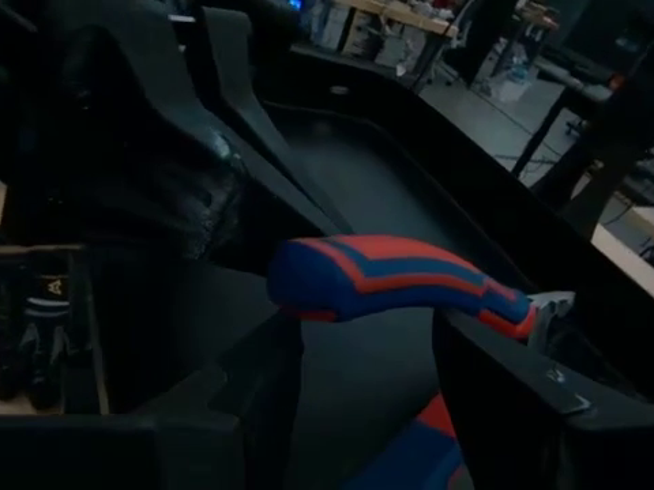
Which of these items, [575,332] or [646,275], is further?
[646,275]

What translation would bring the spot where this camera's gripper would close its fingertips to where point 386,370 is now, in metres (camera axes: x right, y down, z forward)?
(0.013, 0.028, 0.057)

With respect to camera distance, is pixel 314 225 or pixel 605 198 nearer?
pixel 314 225

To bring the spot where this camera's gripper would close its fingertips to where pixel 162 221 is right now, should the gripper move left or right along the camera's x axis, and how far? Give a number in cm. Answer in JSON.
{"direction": "left", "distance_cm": 4.7}

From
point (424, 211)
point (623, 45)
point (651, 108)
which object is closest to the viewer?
point (424, 211)

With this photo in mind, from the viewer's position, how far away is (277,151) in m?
0.11

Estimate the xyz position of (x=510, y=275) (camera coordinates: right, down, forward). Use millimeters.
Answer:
(103, 17, 250)

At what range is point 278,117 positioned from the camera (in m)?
0.29

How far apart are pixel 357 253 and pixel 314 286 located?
1.2cm

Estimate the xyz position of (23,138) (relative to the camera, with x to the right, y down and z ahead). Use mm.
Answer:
(-57, -20, 82)

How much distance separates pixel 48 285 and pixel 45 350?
97 millimetres

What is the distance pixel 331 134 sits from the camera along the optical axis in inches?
12.02

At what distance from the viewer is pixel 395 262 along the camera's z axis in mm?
97

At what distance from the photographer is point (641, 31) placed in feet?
6.68

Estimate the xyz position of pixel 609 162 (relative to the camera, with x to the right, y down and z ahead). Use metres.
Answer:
(0.694, -0.202, 1.085)

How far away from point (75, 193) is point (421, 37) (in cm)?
261.7

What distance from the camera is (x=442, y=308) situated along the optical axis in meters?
0.10

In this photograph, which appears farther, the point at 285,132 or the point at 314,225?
the point at 285,132

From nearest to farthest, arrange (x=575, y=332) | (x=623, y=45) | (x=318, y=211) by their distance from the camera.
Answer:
(x=318, y=211) < (x=575, y=332) < (x=623, y=45)

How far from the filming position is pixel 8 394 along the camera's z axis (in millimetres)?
462

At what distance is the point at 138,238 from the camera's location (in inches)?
4.04

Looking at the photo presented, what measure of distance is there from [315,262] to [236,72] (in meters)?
0.06

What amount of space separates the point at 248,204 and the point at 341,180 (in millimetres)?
173

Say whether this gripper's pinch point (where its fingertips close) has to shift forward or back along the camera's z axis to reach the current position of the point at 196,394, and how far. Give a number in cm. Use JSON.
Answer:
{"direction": "back", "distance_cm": 4.6}

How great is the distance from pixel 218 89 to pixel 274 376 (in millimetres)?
71

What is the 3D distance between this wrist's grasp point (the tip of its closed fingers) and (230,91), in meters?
0.07

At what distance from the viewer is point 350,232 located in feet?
0.37
